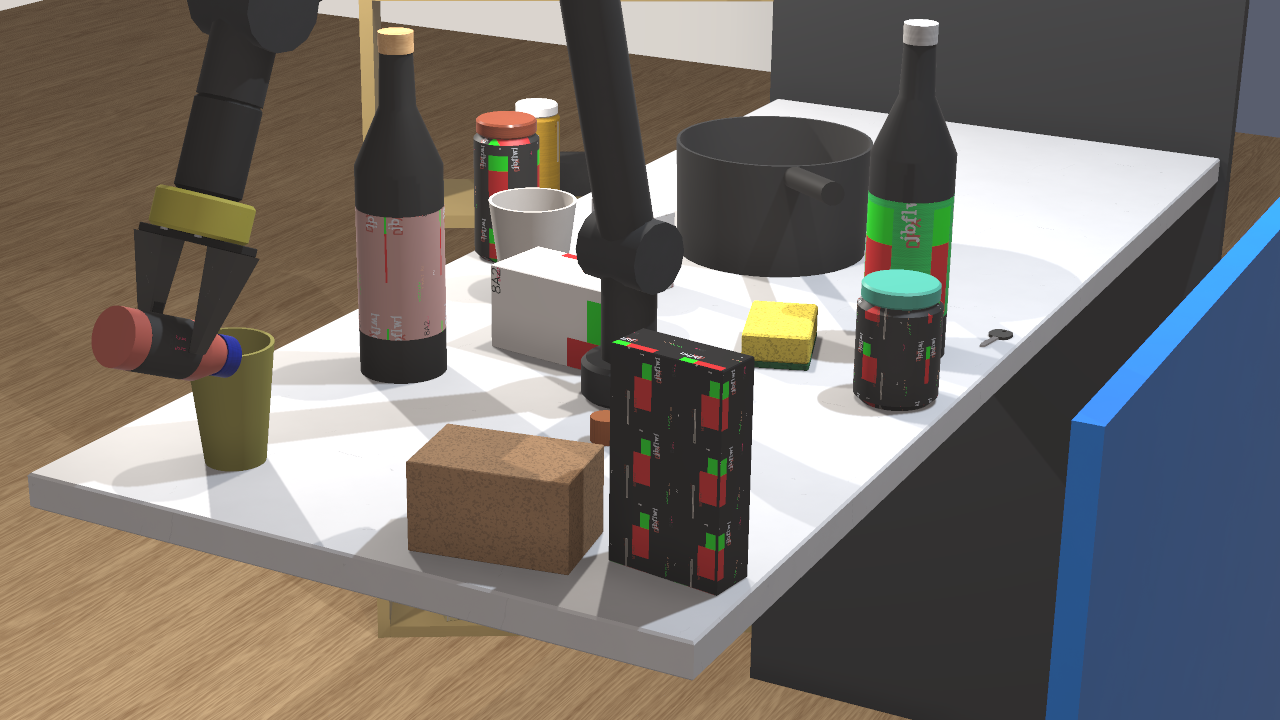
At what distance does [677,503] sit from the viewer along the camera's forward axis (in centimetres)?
155.6

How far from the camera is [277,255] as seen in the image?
5.049 meters

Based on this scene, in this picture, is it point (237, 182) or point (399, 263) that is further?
point (399, 263)

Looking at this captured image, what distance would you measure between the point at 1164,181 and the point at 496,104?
3.984 m

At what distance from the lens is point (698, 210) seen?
7.343ft

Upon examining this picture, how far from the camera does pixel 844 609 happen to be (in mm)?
3114

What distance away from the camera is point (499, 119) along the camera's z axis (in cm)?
222.4

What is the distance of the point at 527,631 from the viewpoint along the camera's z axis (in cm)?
155.8

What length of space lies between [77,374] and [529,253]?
2.507m

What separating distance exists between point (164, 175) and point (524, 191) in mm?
3665

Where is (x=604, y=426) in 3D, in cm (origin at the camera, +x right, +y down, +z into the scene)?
(-2.9, 5.4, 180.4)

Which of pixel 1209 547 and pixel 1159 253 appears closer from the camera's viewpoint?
pixel 1209 547

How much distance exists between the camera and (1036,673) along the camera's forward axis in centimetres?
300.2

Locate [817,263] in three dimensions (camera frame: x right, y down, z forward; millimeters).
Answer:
(177, -96, 2229)

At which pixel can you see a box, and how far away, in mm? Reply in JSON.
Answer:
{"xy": [505, 498], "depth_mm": 1581}

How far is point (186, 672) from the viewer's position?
321.7 centimetres

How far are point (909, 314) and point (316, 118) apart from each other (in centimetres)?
454.2

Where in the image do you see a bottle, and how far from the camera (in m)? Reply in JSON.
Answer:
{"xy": [400, 230], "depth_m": 1.887}

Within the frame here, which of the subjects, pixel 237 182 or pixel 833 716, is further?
pixel 833 716
